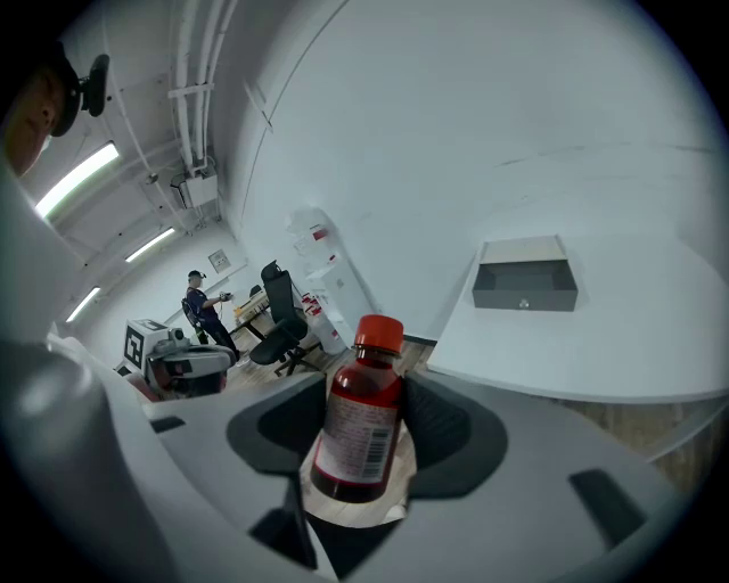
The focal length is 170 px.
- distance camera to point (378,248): 1.0 m.
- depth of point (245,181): 1.6 m.
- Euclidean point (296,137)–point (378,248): 0.9 m.
